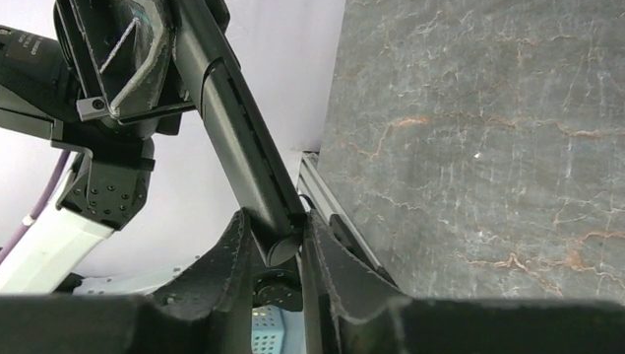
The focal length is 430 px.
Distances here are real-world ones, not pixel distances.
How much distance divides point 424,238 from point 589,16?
21.4 centimetres

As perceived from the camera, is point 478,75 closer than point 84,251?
Yes

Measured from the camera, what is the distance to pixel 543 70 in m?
0.275

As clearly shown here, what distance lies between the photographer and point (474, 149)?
1.098 feet

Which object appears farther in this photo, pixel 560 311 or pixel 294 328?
pixel 294 328

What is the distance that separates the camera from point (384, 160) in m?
0.478

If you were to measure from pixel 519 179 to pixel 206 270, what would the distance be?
25.7cm

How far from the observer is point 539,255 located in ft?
0.891

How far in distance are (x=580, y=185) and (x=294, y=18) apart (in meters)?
0.534

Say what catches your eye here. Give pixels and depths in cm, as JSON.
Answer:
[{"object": "bar", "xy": [234, 120], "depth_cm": 13.9}]

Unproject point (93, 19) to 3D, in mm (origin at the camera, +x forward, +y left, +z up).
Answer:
(213, 115, 83)

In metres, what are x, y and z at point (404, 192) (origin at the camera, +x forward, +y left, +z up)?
(0.433, -0.091, -0.016)

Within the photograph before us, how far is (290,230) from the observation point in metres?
0.132

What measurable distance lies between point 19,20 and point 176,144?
0.289m

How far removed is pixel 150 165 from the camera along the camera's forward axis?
338 mm

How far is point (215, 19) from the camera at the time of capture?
6.51 inches

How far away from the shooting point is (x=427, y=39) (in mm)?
405
